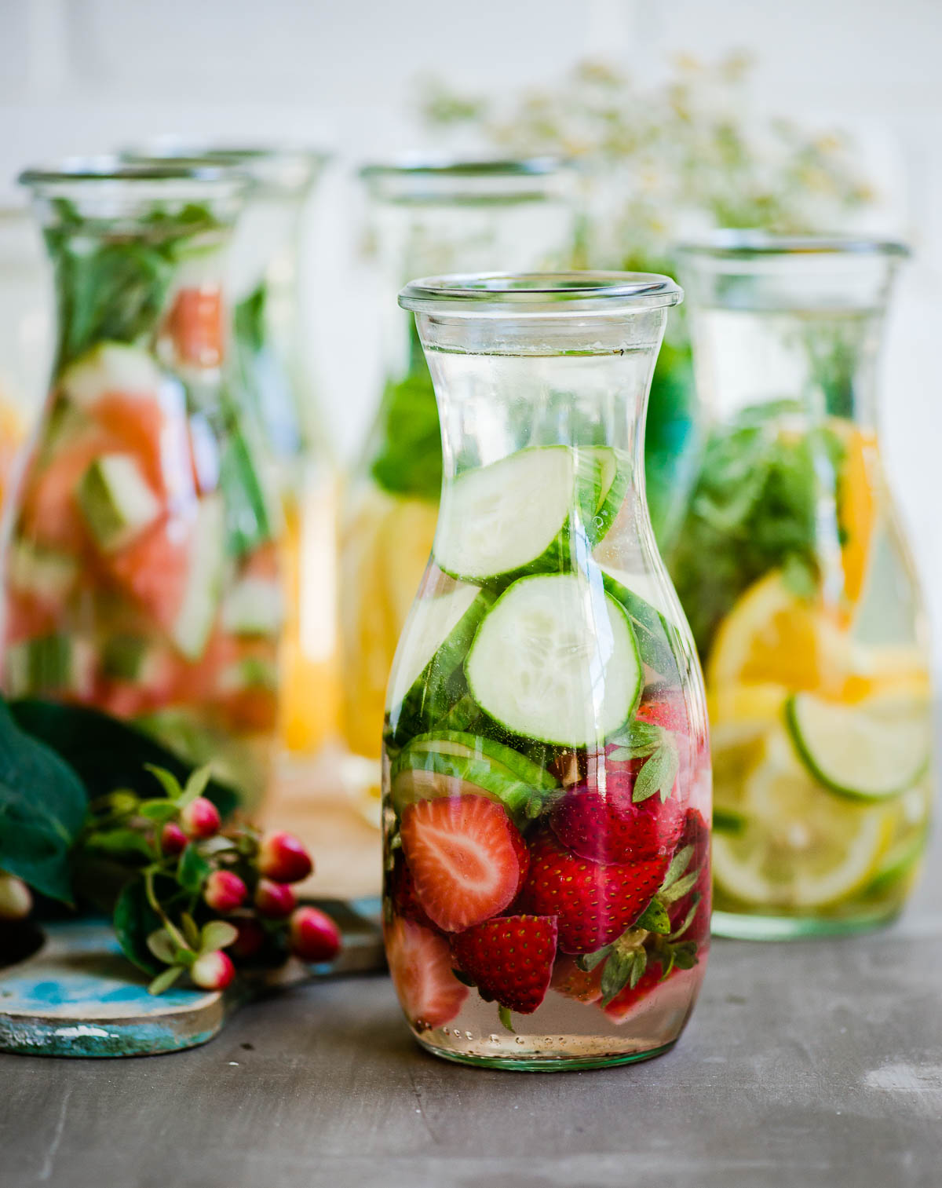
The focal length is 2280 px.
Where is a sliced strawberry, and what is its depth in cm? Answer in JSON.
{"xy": [587, 893], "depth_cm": 52.4}
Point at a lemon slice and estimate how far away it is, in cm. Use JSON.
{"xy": [796, 836], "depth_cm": 63.3}
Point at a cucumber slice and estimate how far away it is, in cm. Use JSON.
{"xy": [555, 662], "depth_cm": 52.5}
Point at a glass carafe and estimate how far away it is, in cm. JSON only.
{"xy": [543, 694], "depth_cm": 52.4}
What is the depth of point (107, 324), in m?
0.669
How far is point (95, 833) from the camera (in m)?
0.610
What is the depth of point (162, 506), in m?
0.676
